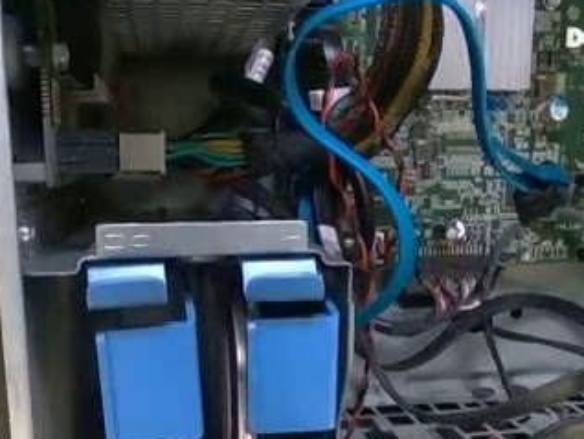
Please tell me the depth of the spot at (x=217, y=122) as seen from the camera. Report lengths in mm.
274
Which has the larger distance to the camera, the spot at (x=579, y=219) or the disk seen at (x=232, y=414)?
spot at (x=579, y=219)
Which is nearer to us in this shot, the spot at (x=129, y=57) or the spot at (x=344, y=281)?
spot at (x=344, y=281)
